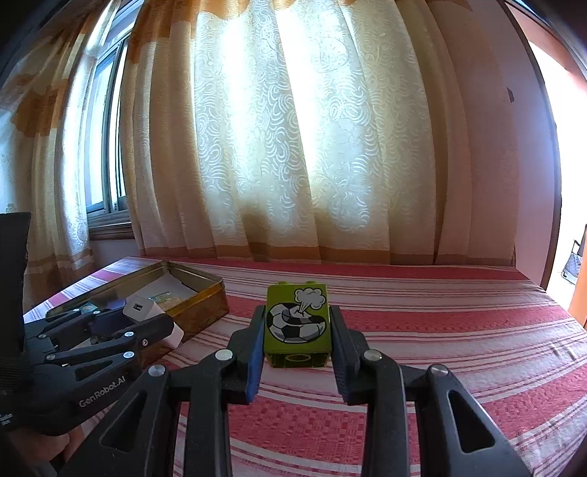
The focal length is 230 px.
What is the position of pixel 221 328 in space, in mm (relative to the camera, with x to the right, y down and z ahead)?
(-98, 121, 280)

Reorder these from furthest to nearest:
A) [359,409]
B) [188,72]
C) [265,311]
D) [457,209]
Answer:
[188,72] > [457,209] > [359,409] > [265,311]

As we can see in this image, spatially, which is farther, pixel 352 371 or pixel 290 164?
pixel 290 164

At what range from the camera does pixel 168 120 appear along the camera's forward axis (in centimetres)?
45.1

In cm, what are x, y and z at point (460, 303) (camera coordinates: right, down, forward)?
(27.2, 10.0, 28.3)

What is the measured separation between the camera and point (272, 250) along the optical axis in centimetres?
51.8

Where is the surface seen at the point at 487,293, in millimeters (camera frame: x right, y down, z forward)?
(355, 93, 292)

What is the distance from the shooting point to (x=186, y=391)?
0.195 ft

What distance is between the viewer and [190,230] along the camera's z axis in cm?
53.8

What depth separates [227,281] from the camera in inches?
16.99

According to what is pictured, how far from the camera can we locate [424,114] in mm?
338

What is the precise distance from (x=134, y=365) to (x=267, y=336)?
0.074m

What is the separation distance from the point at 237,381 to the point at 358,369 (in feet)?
0.141

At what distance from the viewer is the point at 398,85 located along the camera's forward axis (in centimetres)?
34.8

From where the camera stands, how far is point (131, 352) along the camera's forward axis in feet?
0.293

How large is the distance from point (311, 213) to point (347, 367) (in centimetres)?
40.8

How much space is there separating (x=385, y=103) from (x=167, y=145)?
51.7 cm

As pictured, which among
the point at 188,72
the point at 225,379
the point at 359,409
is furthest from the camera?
the point at 188,72

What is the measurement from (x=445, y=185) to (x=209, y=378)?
1.594ft

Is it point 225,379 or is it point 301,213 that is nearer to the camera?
point 225,379

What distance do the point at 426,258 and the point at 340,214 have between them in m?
0.215

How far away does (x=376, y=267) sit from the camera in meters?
0.454

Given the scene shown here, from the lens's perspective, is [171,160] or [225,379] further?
[171,160]
